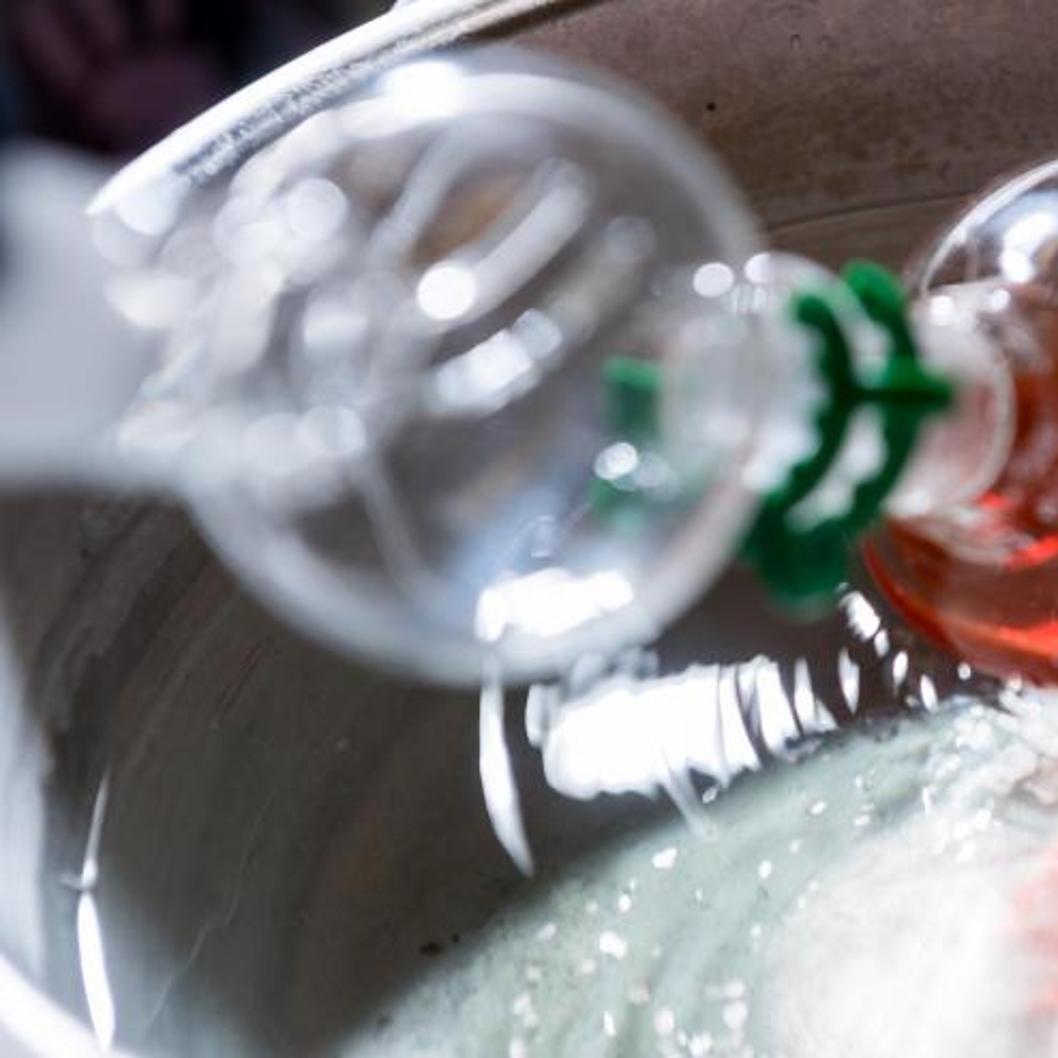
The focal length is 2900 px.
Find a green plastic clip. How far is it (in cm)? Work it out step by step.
Pixel: (902, 420)
Endpoints: (791, 605), (894, 279)
Apparent size = √((894 − 791)² + (605 − 279)²) = 342 px
Physical size ≈ 4.6 cm
Distance = focal length × physical size / apparent size = 2900 × 4.6 / 342 = 39.0 cm
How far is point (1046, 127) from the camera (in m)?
0.545
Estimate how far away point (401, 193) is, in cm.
42.7
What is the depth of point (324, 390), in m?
0.411
